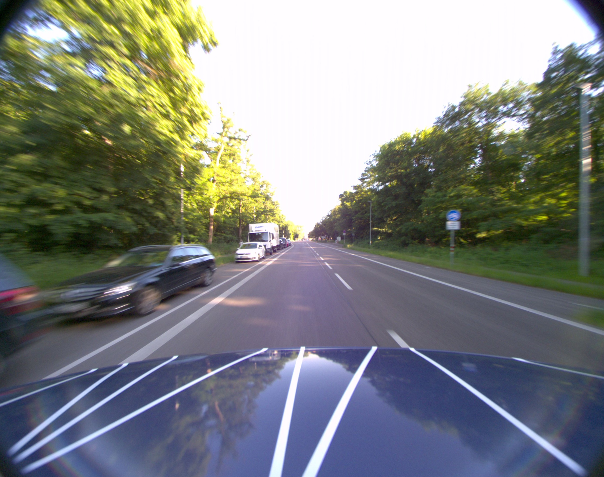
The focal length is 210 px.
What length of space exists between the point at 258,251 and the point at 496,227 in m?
17.2

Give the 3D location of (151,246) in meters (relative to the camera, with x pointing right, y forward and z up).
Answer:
(-10.39, 14.55, -0.39)

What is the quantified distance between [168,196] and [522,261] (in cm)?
2255

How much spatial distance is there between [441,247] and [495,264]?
8974mm

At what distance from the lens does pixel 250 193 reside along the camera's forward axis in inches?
983

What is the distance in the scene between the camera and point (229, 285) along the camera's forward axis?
796cm

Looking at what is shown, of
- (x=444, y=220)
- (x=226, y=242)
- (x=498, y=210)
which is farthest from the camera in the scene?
(x=226, y=242)

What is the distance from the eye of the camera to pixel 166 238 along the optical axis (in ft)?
54.2

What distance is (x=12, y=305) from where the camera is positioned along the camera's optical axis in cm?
240

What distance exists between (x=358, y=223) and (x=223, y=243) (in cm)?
3126

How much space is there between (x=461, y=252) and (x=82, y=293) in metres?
22.4

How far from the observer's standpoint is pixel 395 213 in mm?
32539

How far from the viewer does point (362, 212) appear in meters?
48.1

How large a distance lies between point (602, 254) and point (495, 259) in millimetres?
4070

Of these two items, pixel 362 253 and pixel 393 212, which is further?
pixel 393 212

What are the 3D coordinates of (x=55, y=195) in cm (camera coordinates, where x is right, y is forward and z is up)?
(-1004, 861, 184)

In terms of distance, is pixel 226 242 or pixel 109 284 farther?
pixel 226 242

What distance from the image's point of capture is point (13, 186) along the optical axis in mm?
8219

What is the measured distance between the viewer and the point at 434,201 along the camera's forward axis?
20.3 metres

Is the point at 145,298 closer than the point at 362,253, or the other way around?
the point at 145,298

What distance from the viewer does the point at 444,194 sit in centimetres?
2026

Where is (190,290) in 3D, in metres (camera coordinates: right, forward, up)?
(-3.34, 6.30, -1.48)

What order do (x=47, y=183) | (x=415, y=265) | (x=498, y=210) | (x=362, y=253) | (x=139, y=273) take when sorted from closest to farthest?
1. (x=139, y=273)
2. (x=47, y=183)
3. (x=415, y=265)
4. (x=498, y=210)
5. (x=362, y=253)
